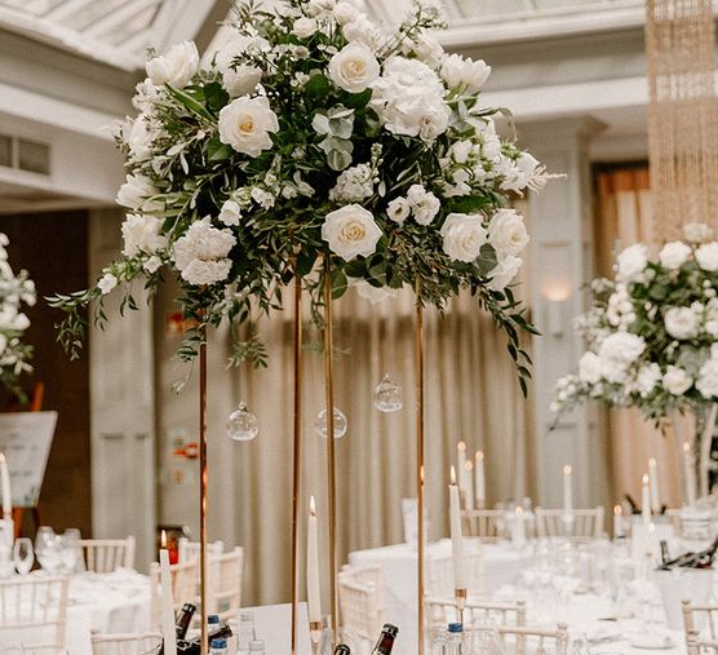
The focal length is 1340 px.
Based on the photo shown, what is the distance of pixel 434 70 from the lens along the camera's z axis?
8.43 ft

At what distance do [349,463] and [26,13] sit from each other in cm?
420

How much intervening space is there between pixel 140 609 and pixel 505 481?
4.57 meters

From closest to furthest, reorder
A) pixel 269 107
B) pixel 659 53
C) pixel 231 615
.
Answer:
pixel 269 107, pixel 231 615, pixel 659 53

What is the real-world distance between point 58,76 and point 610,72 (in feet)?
11.9

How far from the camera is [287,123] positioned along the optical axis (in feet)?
7.98

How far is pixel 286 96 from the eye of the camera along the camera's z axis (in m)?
2.47

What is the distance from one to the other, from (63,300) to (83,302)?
0.06m

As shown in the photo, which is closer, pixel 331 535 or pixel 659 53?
pixel 331 535

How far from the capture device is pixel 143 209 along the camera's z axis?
99.4 inches

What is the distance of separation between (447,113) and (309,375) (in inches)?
326

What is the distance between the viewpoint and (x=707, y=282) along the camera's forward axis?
5.71 metres

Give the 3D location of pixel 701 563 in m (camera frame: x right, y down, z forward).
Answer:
(1.16, 0.80, 4.55)

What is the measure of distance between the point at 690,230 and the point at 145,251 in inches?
150

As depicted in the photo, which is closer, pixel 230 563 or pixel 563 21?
pixel 230 563

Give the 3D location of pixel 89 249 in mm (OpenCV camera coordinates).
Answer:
(-2146, -618, 10623)

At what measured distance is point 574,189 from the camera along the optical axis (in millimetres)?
9497

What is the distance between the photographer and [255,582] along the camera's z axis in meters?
10.5

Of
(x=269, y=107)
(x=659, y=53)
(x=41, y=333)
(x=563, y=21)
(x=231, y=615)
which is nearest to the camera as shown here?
(x=269, y=107)

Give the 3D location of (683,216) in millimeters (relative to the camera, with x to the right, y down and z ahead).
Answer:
(1440, -492, 6018)

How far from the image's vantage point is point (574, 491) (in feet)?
30.5

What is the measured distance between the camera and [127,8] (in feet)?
28.6

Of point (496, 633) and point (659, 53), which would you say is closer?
point (496, 633)
